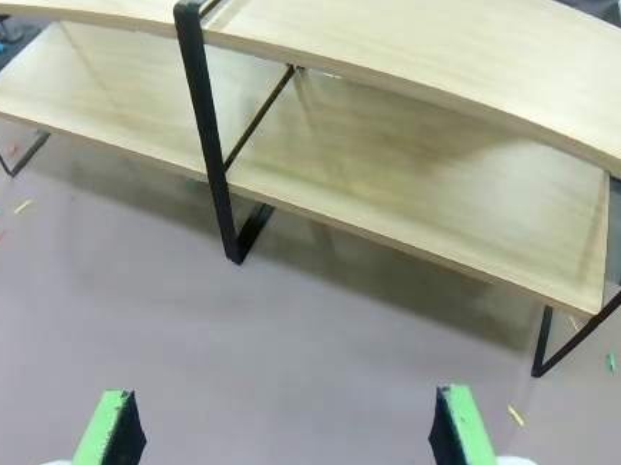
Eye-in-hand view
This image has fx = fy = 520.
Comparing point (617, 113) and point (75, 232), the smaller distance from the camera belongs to point (617, 113).
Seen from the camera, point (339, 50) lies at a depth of 0.348 meters.
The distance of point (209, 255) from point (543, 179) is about 0.411 meters.
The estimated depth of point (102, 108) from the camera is 0.579 meters.
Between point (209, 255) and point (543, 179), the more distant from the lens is point (209, 255).
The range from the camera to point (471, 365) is 0.574 meters.
